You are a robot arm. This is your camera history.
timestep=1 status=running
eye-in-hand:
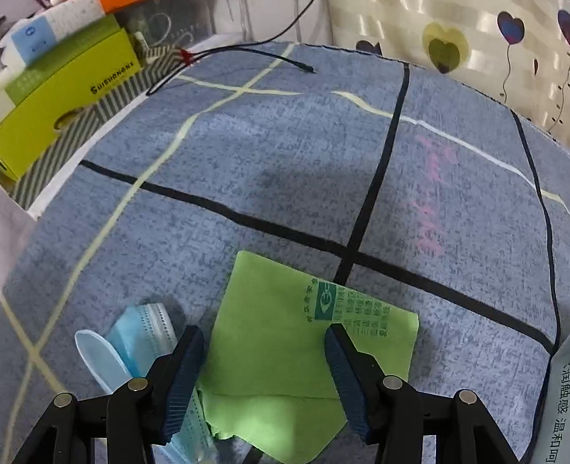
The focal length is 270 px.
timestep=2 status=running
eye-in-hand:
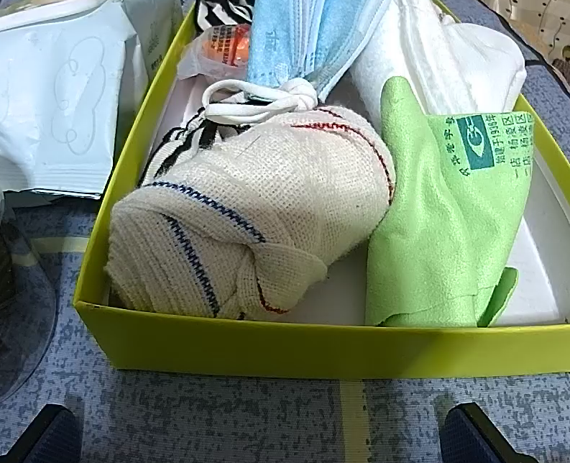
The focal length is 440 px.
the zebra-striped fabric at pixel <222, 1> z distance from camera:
8.2 inches
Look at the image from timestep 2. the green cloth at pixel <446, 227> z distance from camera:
4.8 inches
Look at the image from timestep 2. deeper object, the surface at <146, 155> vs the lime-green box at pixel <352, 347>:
the surface at <146, 155>
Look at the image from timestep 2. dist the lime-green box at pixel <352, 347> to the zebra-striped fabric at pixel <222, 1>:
7.4 inches
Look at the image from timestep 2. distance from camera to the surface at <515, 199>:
5.1 inches
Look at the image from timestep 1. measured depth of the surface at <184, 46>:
15.5 inches
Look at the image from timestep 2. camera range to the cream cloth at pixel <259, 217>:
3.8 inches
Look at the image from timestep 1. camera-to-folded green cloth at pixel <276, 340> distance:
4.5 inches
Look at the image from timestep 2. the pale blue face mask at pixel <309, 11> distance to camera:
5.7 inches
